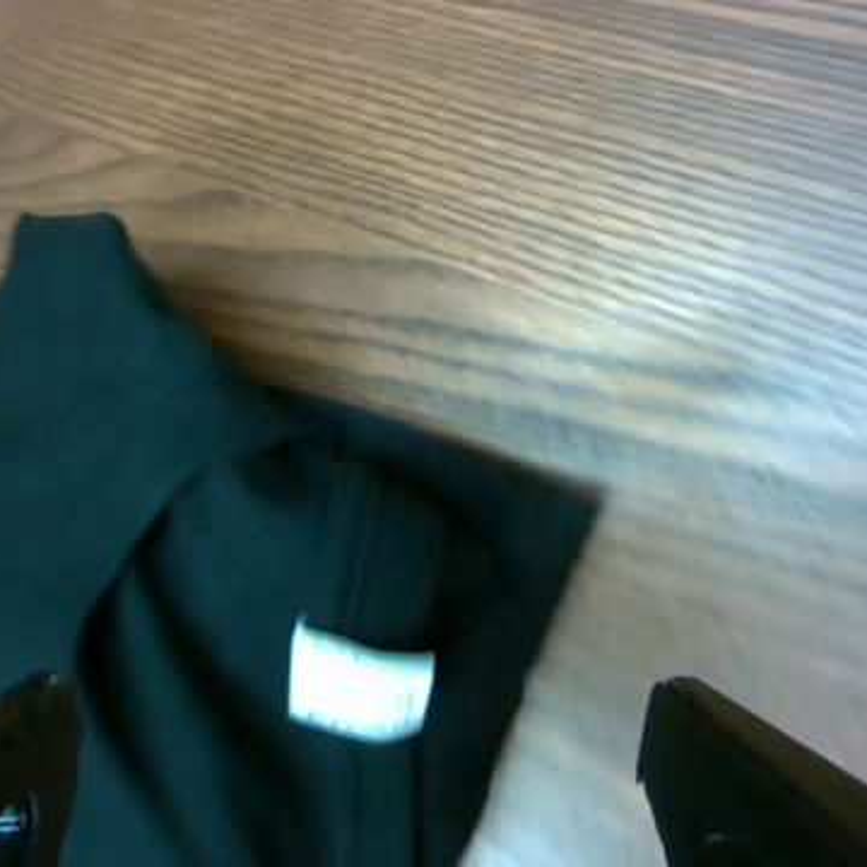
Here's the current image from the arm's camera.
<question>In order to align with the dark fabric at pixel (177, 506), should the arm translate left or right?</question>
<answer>left</answer>
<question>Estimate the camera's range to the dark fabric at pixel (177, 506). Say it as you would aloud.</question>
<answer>nineteen centimetres</answer>
